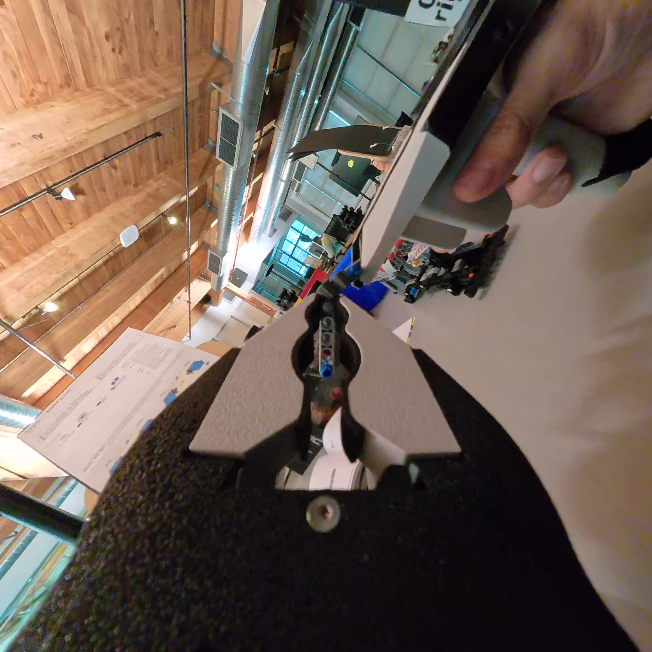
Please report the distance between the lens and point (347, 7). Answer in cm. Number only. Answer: 467.1
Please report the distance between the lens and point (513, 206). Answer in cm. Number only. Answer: 16.5
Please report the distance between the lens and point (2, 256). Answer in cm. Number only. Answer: 259.9
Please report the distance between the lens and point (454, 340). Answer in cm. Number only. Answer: 26.9
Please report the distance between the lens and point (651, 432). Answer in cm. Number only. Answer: 11.2
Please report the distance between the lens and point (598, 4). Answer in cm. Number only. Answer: 10.0
